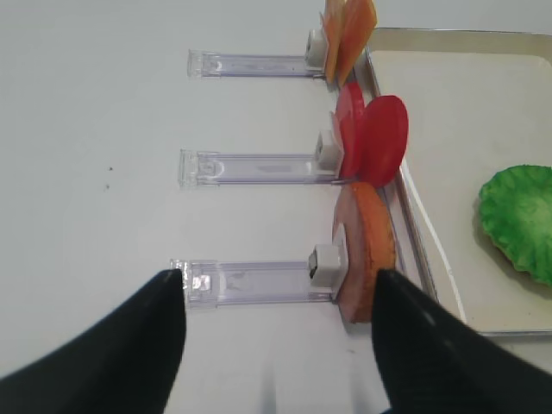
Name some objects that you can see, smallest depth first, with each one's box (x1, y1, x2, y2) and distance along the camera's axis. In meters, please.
1. clear plastic rail: [171, 260, 331, 308]; 0.328 m
2. red toy tomato slice: [357, 96, 409, 187]; 0.344 m
3. red toy tomato slice: [336, 83, 365, 179]; 0.345 m
4. green toy lettuce: [479, 165, 552, 286]; 0.364 m
5. clear plastic rail: [179, 150, 344, 188]; 0.392 m
6. orange toy cheese slice: [336, 0, 377, 86]; 0.410 m
7. orange toy cheese slice: [322, 0, 345, 83]; 0.436 m
8. white tray: [368, 28, 552, 336]; 0.464 m
9. clear plastic rail: [188, 50, 323, 78]; 0.477 m

